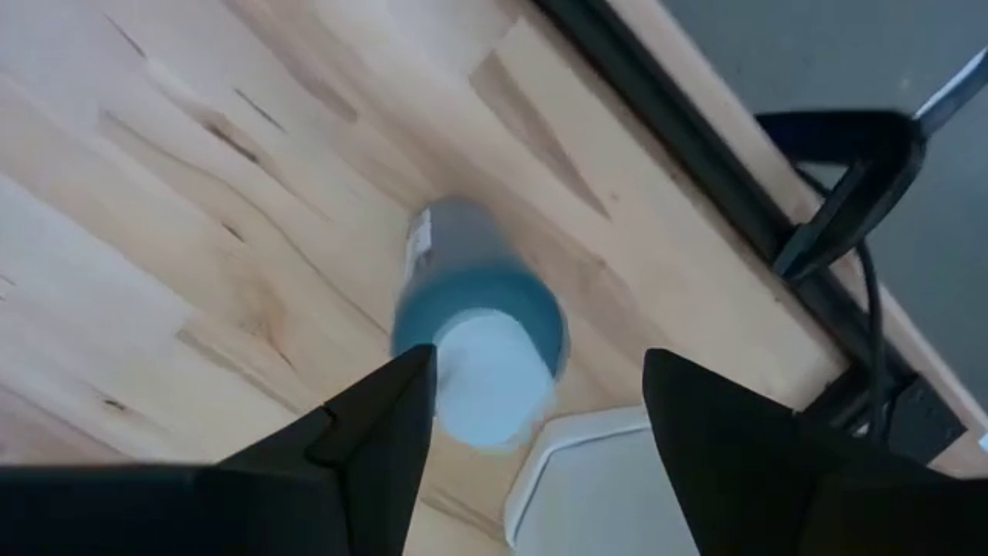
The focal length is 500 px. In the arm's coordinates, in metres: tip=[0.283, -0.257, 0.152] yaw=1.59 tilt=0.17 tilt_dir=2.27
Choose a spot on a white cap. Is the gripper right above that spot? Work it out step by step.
White cap: pixel (496, 394)
Spot straight below the gripper: (531, 343)
Offset right in the image: about -0.008 m
Offset up in the image: about -0.011 m
Image right, in the arm's axes = (cos(yaw), sin(yaw)) = (cos(1.59), sin(1.59)) = (-0.019, 1.000)
Image up, in the arm's axes = (-sin(yaw), cos(yaw)) = (-1.000, -0.019)
Move = offset right * image right + offset up * image up = -0.008 * (-0.019, 1.000) + (-0.011) * (-1.000, -0.019) = (0.011, -0.008) m
Goal = tip + move = (0.283, -0.257) + (0.011, -0.008) = (0.294, -0.265) m
Distance to move = sqrt(0.011^2 + (-0.008)^2) = 0.014 m
Lined up (within 0.02 m)? 0.014 < 0.02, so yes
